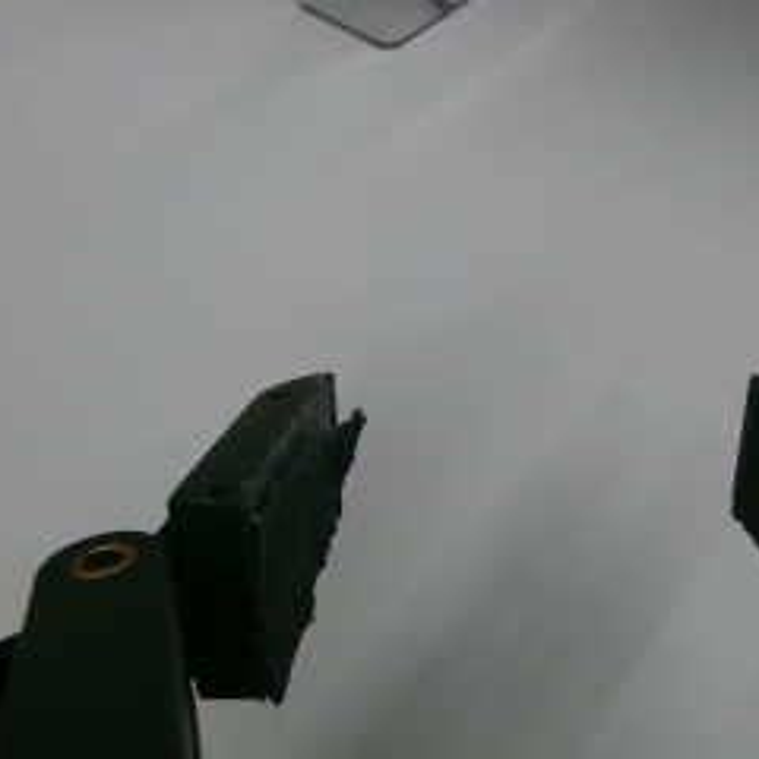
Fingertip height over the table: 8 centimetres
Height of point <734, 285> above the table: 0 centimetres
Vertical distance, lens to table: 17 centimetres
